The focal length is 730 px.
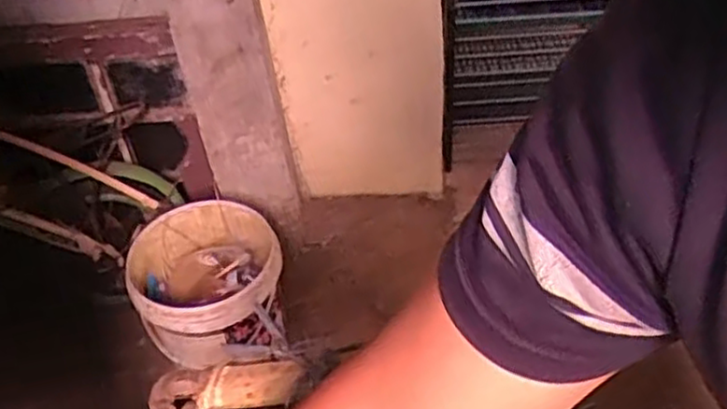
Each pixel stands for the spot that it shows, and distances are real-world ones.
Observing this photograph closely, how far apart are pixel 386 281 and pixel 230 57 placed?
708mm

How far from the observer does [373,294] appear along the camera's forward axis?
183.8 cm

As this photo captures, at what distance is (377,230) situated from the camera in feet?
6.517

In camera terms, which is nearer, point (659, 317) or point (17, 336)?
point (659, 317)

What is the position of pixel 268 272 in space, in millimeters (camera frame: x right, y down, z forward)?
(-189, 135, 1451)

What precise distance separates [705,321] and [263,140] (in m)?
1.492

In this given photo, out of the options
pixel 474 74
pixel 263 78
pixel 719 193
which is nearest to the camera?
pixel 719 193

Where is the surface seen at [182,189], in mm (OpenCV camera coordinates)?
(-434, -37, 1747)

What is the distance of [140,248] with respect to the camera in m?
1.525

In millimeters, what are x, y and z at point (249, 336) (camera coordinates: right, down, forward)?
(-233, 269, 1481)

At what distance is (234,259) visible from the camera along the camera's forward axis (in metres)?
1.541

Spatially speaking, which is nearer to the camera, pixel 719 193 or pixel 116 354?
pixel 719 193

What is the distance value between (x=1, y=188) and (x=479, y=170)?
1.243 m

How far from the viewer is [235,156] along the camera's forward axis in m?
1.659

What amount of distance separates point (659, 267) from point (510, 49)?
6.139 feet

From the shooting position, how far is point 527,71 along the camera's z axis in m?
2.094

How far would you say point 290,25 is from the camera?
164.6 cm

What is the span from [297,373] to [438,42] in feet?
4.639

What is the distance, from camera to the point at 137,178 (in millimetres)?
1681

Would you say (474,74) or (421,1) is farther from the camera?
(474,74)

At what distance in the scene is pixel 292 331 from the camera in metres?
1.758

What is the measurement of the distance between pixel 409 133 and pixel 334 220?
1.036 ft

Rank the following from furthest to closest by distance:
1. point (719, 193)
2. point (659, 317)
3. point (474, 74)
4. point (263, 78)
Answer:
point (474, 74) → point (263, 78) → point (659, 317) → point (719, 193)
